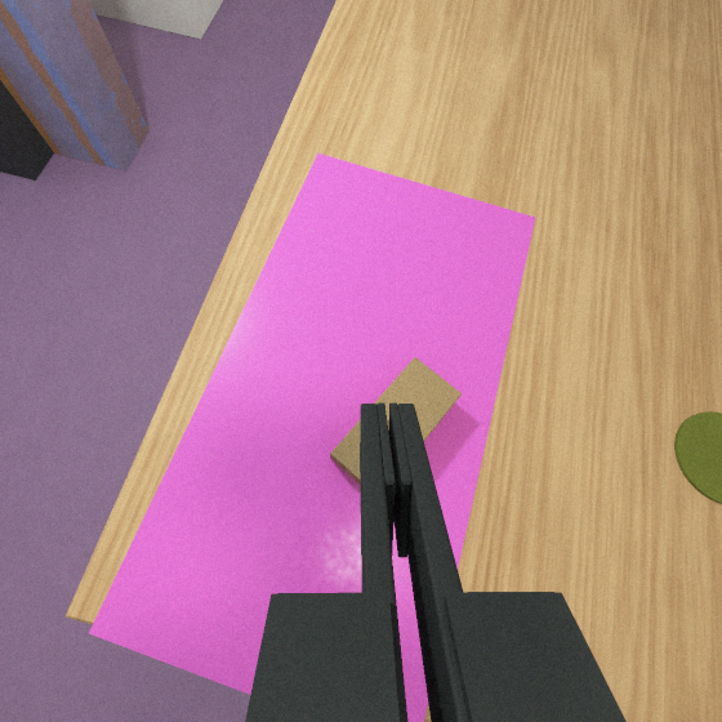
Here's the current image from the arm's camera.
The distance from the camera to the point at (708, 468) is 41.5cm.
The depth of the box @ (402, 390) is 39.9cm.
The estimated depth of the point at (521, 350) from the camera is 45.2cm.
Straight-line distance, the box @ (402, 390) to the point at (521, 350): 14.0cm.
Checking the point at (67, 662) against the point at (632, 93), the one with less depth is the point at (632, 93).
